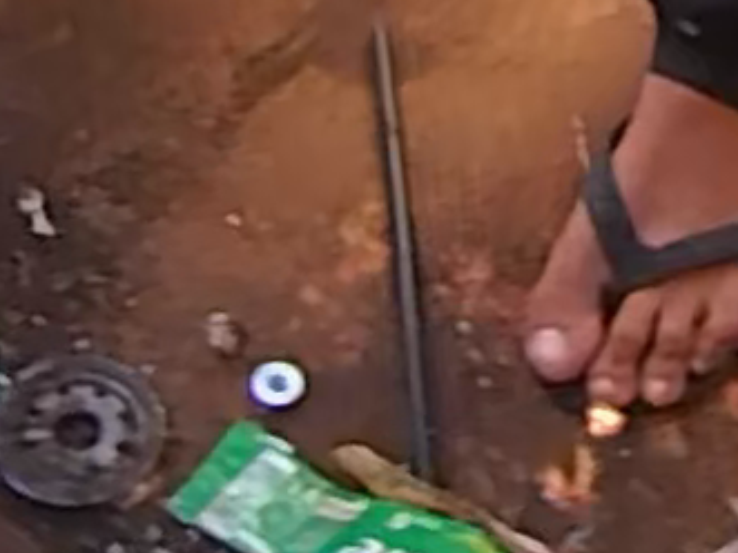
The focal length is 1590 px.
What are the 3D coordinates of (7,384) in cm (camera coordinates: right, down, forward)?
(-14.3, 4.4, 66.0)

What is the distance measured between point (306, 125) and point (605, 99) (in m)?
0.135

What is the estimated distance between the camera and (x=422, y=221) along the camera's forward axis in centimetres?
69.3

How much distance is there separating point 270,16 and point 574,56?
0.461ft

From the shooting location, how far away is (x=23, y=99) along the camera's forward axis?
737 mm

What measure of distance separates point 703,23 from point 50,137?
28.9 centimetres

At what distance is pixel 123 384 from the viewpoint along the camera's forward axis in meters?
0.661

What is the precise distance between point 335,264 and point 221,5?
5.84 inches

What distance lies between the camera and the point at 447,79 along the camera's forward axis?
2.411 feet

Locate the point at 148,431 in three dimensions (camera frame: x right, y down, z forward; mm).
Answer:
(-87, 62, 649)

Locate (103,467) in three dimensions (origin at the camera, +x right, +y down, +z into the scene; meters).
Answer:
(-0.103, 0.075, 0.636)

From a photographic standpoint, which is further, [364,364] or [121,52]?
[121,52]

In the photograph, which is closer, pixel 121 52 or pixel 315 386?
pixel 315 386

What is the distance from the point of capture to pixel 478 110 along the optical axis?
2.374ft

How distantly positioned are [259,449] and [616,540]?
147 millimetres

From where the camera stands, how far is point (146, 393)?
2.160ft

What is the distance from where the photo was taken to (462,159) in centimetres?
70.9

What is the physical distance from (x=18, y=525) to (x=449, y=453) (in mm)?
167

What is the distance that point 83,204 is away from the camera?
2.314 ft

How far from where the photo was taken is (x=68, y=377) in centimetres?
66.2
